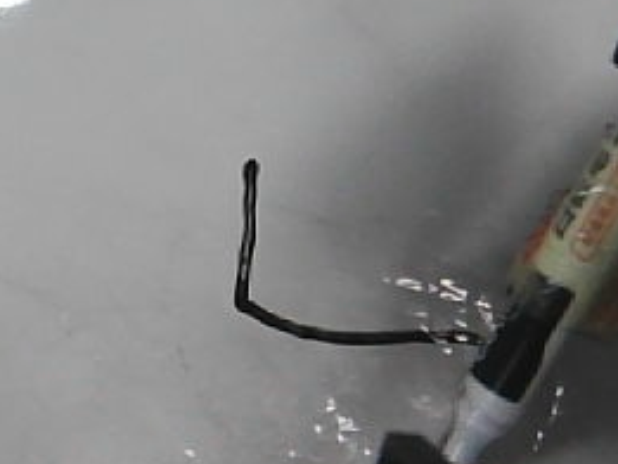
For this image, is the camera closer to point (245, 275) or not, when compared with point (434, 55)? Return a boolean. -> true
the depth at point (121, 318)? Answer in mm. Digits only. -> 260
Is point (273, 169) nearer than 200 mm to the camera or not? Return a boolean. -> false
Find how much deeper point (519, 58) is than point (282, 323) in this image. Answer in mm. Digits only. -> 74
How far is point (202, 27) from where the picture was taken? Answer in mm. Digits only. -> 301
